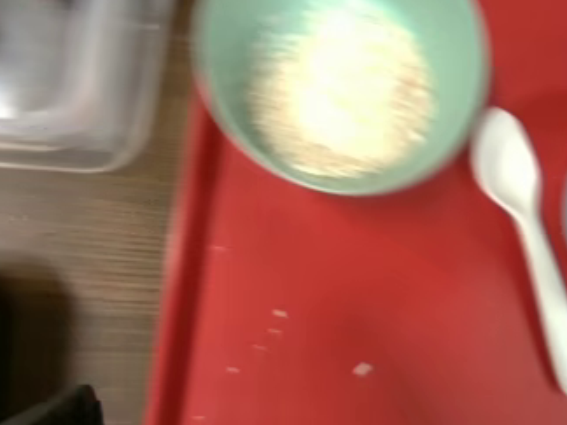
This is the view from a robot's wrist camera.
Input: From where this photo was taken, how far away is point (202,322)? Roughly is fine.
Output: approximately 272 mm
Input: how far between point (51,205) and point (415,390)
Roughly is fine.
Output: approximately 191 mm
Input: how far away is point (51,205) from the camera in this shot
Roughly is fine.
Output: approximately 271 mm
Input: Where along the depth axis is point (125,107), counting from the camera? Roughly is fine.
Output: approximately 270 mm
Input: how far is point (202,322) from point (294,91) in real life
Roughly is fine.
Output: approximately 115 mm
Input: From where this photo was taken, how far away is point (347,6)? Roughly is fine.
Output: approximately 273 mm
